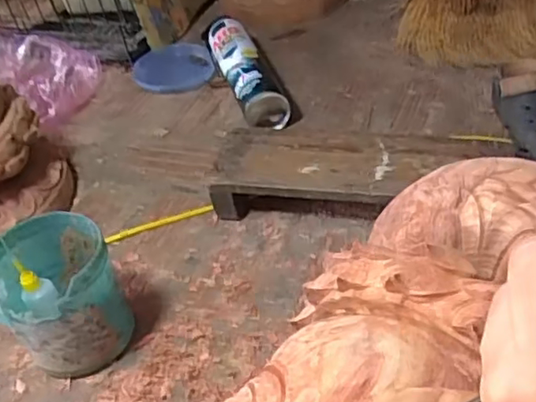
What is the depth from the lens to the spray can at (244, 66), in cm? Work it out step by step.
Edge pixels: (218, 17), (279, 129)
Actual size across the view ≈ 19.2 cm
Size in the image = sqrt((279 - 218)^2 + (129 - 17)^2) = 128 px
Focal length ≈ 610 px
Distance = focal length * actual size / size in the image = 610 * 19.2 / 128 = 91.5 cm
